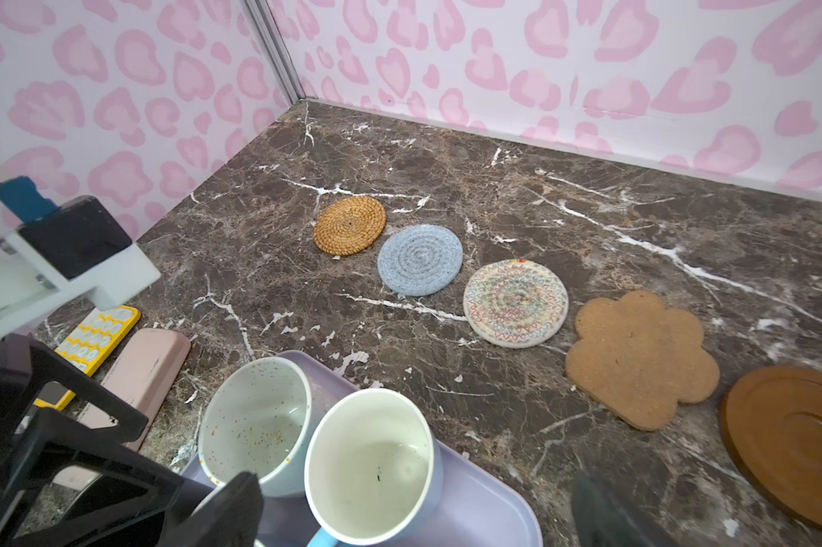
Q: does the gripper need to shift right to line up with the grey-blue woven round coaster seen at (422, 255)
Return a boolean.
A: true
Q: How far are the fingers' ends from the orange-brown rattan round coaster seen at (349, 226)? No need to be exact. Answer in a sentence.
A: Measured from the fingertips, the orange-brown rattan round coaster seen at (349, 226) is 416 mm away.
Q: find the forward offset of the brown rimmed disc seen at (806, 431) from the fingertips along the gripper's axis
No need to be exact. Answer in a sentence.
A: Ignoring sideways offset, the brown rimmed disc seen at (806, 431) is ahead of the fingertips along the approach axis by 116 mm.
Q: State the lateral offset of the brown rimmed disc seen at (806, 431) with respect to the gripper tips. No need to be exact. Answer in a sentence.
A: The TCP must translate sideways to align with the brown rimmed disc seen at (806, 431), by 296 mm to the right.
Q: How far does the hand need to go straight ahead to be even with the grey-blue woven round coaster seen at (422, 255)? No need to be exact. Answer in a sentence.
A: Along where the gripper points, the separation between its tips and the grey-blue woven round coaster seen at (422, 255) is 332 mm.
